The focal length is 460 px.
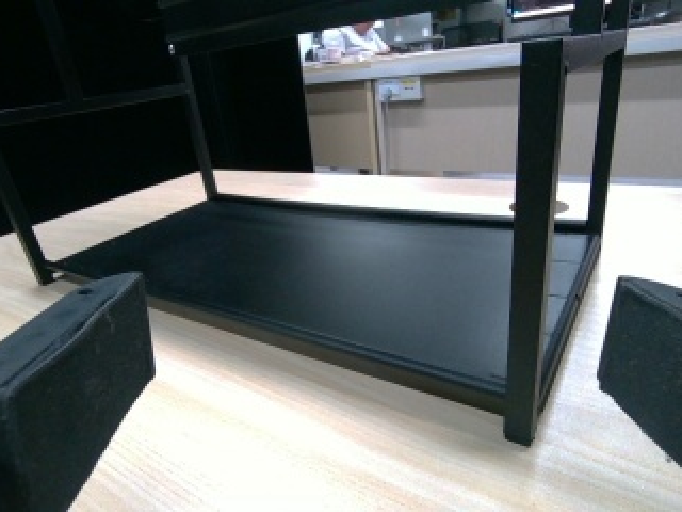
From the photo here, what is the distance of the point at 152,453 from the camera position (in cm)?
20.8

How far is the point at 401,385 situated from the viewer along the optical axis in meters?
0.232

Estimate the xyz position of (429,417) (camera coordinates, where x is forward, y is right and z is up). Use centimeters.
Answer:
(21.1, 4.0, -7.3)

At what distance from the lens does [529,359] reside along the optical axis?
177 millimetres

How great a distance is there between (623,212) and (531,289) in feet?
1.031

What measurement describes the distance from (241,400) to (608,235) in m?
0.312

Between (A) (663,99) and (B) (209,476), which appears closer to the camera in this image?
(B) (209,476)

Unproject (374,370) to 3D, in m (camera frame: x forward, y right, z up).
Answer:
(0.240, 0.017, -0.059)

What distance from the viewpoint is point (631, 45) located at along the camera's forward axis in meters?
1.327

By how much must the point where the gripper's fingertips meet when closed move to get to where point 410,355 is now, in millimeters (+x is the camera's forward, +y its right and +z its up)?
(125, 29, -44)

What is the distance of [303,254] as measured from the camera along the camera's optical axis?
0.376 m

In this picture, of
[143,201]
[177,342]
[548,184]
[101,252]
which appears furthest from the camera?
[143,201]

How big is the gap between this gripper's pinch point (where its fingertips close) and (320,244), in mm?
283

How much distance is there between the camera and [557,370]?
0.753ft

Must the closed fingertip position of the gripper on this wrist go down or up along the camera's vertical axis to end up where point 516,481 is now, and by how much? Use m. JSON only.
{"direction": "down", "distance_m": 0.079}

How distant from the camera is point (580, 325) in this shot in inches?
10.44

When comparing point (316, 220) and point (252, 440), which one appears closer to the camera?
point (252, 440)

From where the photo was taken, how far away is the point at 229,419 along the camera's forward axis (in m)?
0.224

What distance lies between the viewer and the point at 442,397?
0.222 metres

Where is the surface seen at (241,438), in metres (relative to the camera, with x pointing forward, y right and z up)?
(0.211, -0.046, -0.084)

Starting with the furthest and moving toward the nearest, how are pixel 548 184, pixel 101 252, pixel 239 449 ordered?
1. pixel 101 252
2. pixel 239 449
3. pixel 548 184

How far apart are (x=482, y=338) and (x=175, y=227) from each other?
34.2 cm

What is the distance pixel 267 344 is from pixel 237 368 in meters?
0.026

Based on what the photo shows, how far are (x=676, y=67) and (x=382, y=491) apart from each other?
158.5 cm

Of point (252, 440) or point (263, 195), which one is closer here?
point (252, 440)

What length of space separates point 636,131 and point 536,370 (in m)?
1.553

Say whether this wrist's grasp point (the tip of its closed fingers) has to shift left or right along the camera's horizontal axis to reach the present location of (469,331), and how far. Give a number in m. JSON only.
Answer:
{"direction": "right", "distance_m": 0.063}
